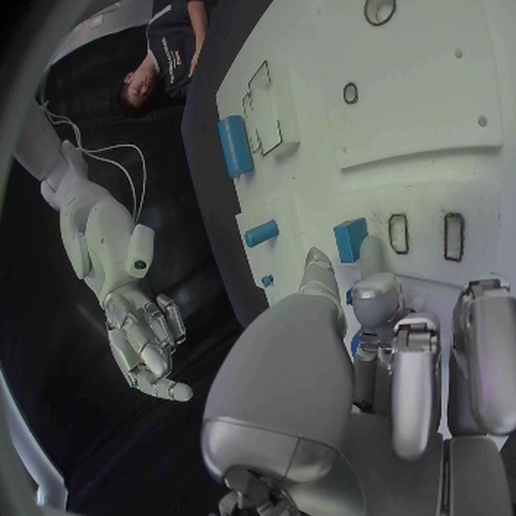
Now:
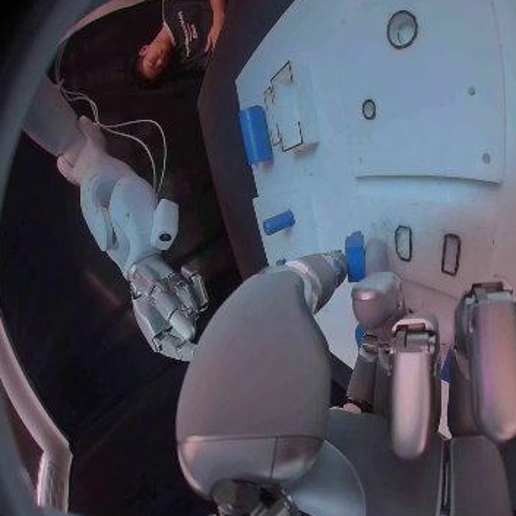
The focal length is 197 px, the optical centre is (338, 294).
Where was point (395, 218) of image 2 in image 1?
[387, 207]
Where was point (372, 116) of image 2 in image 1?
[353, 100]
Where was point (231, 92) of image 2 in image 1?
[212, 107]
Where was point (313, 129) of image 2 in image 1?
[293, 128]
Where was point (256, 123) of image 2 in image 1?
[235, 132]
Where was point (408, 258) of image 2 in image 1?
[405, 250]
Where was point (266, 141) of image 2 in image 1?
[246, 149]
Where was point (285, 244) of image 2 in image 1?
[270, 258]
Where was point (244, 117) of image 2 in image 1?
[223, 128]
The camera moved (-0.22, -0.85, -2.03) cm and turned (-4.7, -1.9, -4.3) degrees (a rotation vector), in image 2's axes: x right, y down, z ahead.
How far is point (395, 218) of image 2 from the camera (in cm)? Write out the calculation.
In image 1: (387, 207)
Lens distortion: too large to triangulate
Depth ≈ 14.1 cm
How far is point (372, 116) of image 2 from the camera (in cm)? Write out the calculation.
In image 1: (353, 100)
Lens distortion: too large to triangulate
Depth ≈ 11.7 cm
